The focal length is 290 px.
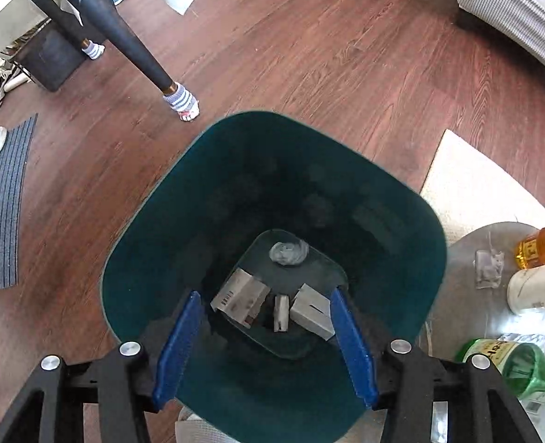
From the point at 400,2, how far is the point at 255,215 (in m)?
0.909

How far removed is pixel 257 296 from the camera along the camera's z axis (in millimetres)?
440

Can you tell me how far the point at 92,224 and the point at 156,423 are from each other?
0.421m

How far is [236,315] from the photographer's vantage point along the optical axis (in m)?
0.423

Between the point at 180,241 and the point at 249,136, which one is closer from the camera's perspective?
the point at 249,136

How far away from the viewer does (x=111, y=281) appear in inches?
7.76

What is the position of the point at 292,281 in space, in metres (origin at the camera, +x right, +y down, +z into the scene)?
(0.033, 0.097, 0.454)

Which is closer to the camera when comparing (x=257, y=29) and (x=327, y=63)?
(x=327, y=63)

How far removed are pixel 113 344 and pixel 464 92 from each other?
3.200ft

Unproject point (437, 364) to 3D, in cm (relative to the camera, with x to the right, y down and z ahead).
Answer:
(5.1, 4.5, 7.0)

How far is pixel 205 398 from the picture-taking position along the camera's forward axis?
186 millimetres

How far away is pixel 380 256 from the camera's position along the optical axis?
0.316 meters

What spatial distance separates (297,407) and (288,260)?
24.8 cm

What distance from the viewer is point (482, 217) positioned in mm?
460

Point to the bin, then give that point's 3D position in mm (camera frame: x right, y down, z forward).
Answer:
(396, 201), at (101, -16, 218)

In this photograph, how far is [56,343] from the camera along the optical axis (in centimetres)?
44.8

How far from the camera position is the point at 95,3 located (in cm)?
26.0

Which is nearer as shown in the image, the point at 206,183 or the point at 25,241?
the point at 206,183
